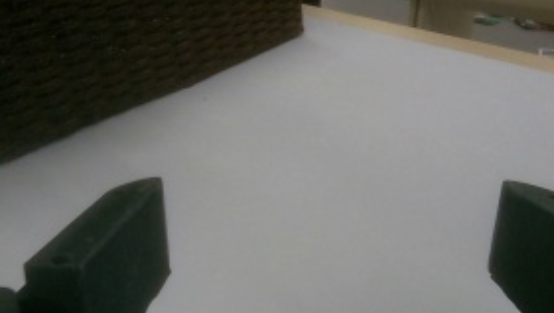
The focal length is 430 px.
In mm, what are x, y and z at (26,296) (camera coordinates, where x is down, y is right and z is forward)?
(22, -39, 66)

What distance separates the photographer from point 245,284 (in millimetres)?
233

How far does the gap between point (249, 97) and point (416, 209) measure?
20.7cm

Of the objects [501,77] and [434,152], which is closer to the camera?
[434,152]

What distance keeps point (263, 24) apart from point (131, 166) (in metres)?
0.243

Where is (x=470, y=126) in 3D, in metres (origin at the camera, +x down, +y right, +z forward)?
(-0.024, 0.159, 0.348)

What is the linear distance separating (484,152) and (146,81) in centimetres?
30.0

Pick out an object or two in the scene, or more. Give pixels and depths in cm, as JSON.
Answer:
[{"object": "basket", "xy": [119, 34], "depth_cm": 37.7}]

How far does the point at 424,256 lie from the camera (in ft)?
0.785

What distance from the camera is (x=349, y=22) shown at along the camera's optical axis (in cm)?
61.5

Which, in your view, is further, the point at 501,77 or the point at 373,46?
the point at 373,46

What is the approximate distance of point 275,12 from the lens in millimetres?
500

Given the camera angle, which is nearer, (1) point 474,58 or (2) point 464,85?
(2) point 464,85

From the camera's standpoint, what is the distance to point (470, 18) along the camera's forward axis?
83.93 inches

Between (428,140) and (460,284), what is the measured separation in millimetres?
141

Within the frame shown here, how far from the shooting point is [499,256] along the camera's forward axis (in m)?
0.093

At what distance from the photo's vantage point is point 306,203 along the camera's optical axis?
284mm

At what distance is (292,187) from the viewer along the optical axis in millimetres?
298
